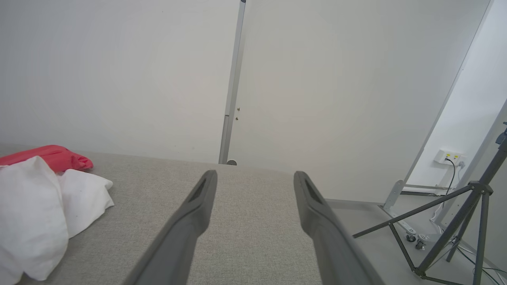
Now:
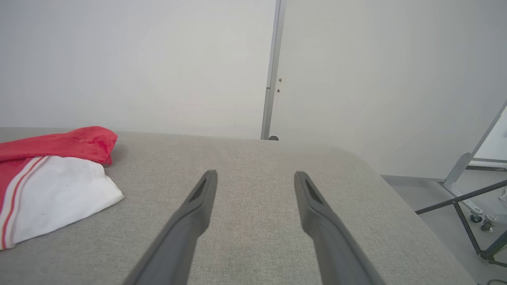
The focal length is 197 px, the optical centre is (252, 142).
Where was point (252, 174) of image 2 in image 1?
hidden
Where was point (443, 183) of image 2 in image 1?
[382, 206]
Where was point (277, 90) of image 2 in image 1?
[235, 118]
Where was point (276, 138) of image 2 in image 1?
[234, 163]
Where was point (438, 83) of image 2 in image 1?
[371, 120]
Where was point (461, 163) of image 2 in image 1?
[396, 189]
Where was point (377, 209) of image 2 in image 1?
hidden
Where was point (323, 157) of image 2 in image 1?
[271, 182]
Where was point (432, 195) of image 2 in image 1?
[373, 218]
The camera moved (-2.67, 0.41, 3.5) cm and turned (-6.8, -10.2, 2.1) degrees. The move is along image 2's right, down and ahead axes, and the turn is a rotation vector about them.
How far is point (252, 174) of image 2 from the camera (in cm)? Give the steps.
Match in image 1: hidden, so can't triangulate
Depth by eye ≈ 35.3 cm
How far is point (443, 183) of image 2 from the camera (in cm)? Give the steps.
Match in image 1: (382, 206)
Lens distortion: too large to triangulate
Depth by eye ≈ 96.0 cm
